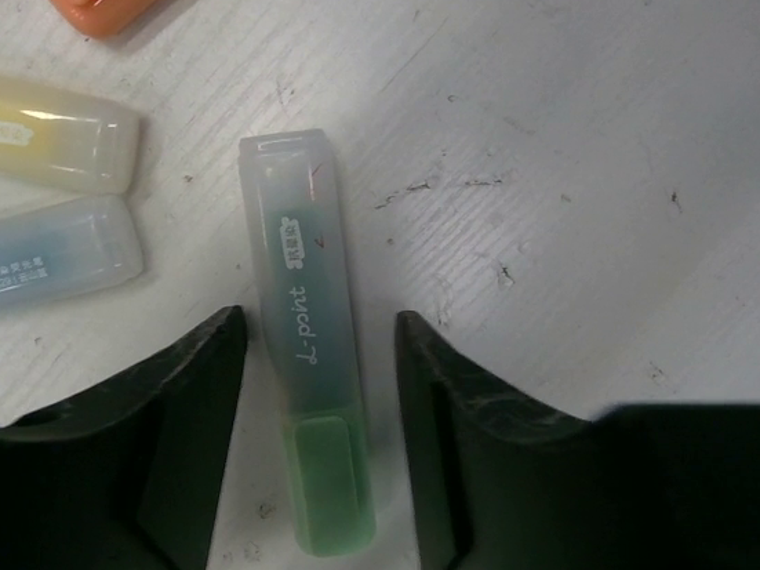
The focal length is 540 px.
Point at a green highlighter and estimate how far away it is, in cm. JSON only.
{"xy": [308, 366], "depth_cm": 14.0}
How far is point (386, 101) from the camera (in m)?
0.142
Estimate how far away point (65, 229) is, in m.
0.138
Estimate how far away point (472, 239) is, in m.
0.149
